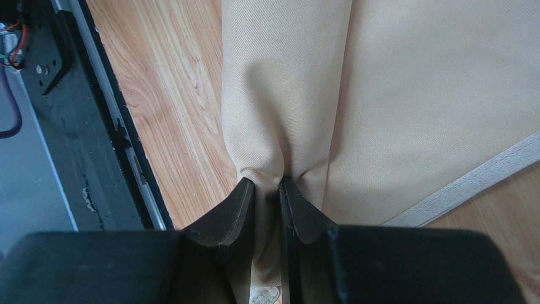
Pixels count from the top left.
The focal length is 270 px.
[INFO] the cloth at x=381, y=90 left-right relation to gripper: right
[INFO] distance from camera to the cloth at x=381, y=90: 13cm
